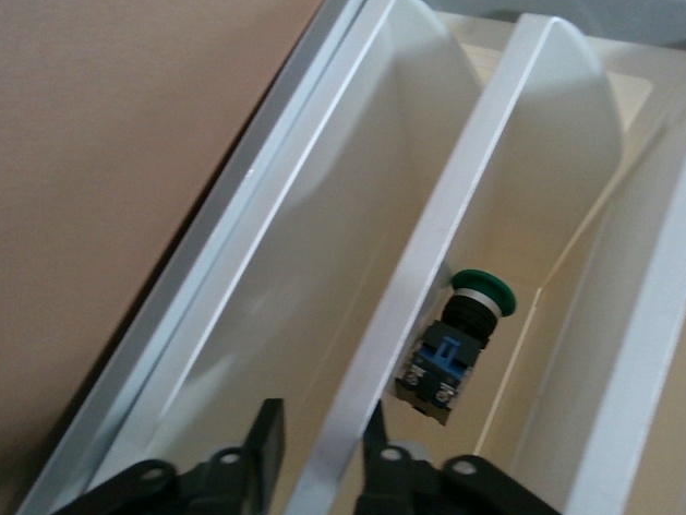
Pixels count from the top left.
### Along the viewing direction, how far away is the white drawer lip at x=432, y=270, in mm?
144 millimetres.

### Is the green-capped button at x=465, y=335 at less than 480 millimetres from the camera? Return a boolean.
True

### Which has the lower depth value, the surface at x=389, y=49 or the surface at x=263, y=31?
The surface at x=263, y=31.

